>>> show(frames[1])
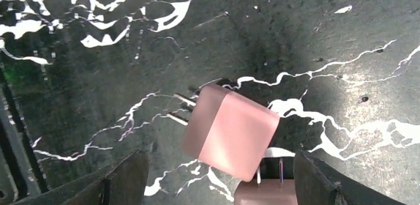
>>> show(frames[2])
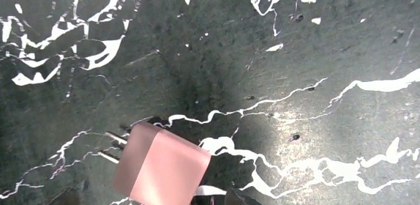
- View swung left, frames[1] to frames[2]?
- no
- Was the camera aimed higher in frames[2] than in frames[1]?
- yes
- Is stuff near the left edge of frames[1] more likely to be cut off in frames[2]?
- yes
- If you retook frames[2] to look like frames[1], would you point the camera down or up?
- down
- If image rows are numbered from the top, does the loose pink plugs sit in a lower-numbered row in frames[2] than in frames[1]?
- no
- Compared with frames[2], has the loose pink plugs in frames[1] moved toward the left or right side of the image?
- right
